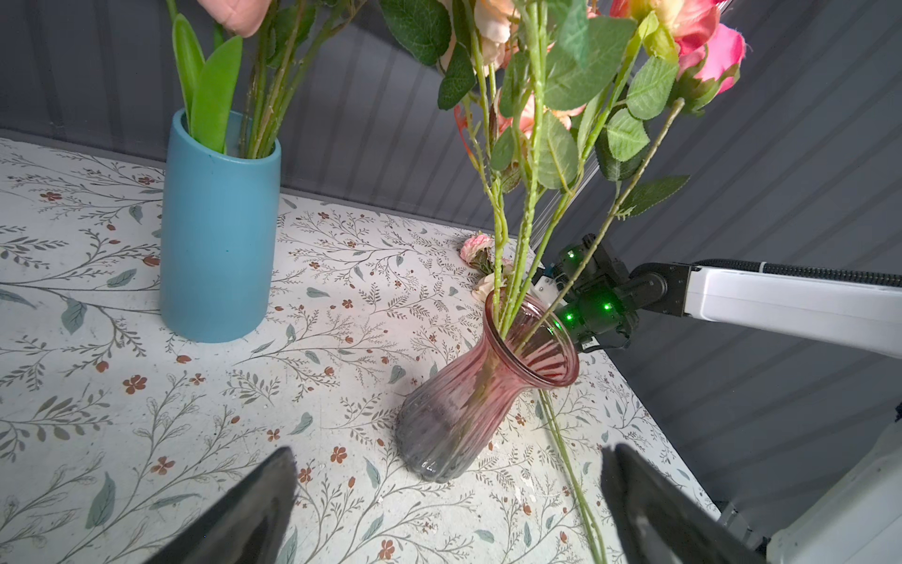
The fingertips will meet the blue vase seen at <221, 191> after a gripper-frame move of 173mm left, 38mm up and 186mm forward.
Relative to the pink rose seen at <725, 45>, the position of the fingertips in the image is lower.
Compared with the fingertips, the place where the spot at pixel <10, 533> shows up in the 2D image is lower.
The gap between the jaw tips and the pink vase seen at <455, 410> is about 222mm.
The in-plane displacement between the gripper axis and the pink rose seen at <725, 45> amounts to 217mm right and 132mm up.
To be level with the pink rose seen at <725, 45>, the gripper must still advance 234mm.
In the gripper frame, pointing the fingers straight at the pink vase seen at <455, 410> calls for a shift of 7mm right and 153mm down.
